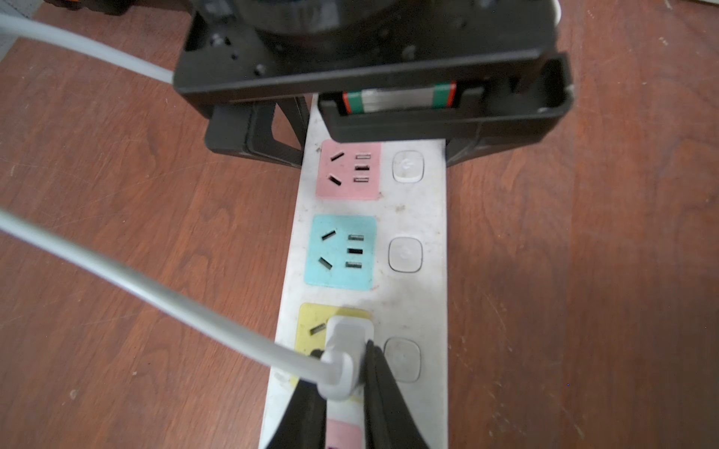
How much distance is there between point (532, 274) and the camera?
0.427 feet

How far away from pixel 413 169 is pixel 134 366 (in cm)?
20.1

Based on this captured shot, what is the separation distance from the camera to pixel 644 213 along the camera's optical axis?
0.422 ft

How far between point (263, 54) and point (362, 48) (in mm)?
30

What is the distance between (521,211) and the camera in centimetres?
14.0

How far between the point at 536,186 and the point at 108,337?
0.281 metres

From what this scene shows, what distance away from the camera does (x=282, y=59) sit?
7.0cm

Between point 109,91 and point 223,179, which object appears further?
point 109,91

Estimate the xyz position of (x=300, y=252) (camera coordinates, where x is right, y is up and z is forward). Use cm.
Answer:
(-2.5, -1.4, 12.4)

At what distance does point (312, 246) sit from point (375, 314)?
42 mm

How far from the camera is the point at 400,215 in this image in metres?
0.119

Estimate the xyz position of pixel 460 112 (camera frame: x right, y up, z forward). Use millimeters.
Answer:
(32, 30, 74)

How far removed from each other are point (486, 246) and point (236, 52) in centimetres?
13.9

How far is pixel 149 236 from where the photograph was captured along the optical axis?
0.182 meters

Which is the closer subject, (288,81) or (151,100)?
(288,81)

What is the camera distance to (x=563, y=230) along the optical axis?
0.133 m

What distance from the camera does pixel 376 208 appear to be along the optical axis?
4.80 inches

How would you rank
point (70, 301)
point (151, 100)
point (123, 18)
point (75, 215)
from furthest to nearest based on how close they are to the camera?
point (123, 18)
point (151, 100)
point (75, 215)
point (70, 301)

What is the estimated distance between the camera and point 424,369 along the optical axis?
3.98 inches

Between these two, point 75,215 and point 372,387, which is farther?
point 75,215

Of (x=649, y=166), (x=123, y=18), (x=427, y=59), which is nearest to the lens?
(x=427, y=59)

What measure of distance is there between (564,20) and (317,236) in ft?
0.695

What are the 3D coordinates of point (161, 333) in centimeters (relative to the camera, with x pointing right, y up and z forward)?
(-12.0, -6.6, 16.0)
